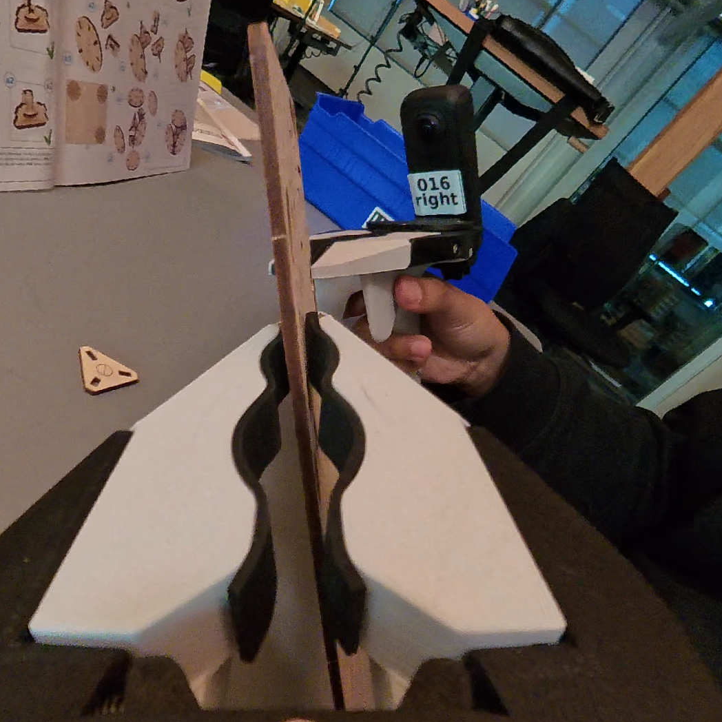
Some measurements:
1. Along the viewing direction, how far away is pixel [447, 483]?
8.6 centimeters
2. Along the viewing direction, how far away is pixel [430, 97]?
35.6 centimeters
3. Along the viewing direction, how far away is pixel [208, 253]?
40.8 centimeters
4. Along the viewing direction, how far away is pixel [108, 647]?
5.9 centimeters
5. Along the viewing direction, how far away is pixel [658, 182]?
281.7 centimeters
